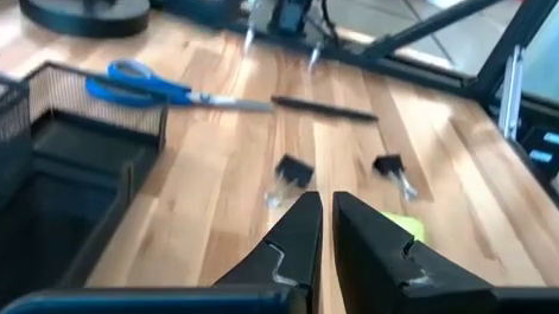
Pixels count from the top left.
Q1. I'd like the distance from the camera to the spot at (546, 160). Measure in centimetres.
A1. Roughly 73 centimetres.

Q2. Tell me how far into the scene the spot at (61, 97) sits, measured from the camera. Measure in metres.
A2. 0.39 metres or so.

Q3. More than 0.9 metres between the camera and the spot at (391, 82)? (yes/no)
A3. no

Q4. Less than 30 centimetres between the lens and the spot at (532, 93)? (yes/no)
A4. no

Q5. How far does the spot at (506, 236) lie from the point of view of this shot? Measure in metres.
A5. That's 0.41 metres.

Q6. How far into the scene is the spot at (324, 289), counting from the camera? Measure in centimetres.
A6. Somewhere near 30 centimetres.

